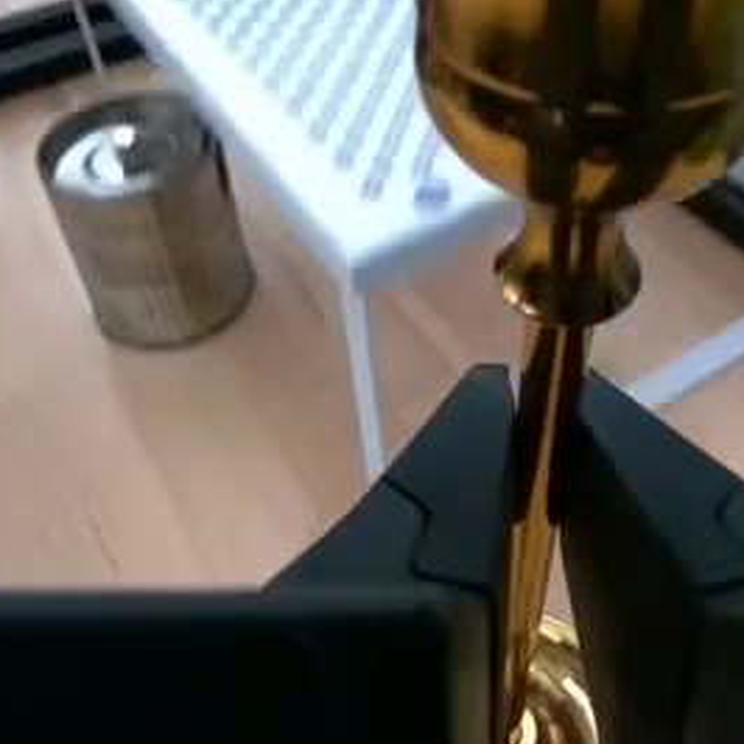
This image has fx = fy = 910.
Would the robot find the silver tin seen at column 132, row 169 too wide for its fingers, which open to 3 cm? Write 1 for yes and 0 for no. 1
Which way must the silver tin seen at column 132, row 169 move to be centred horizontally in the photo, right or left? Right
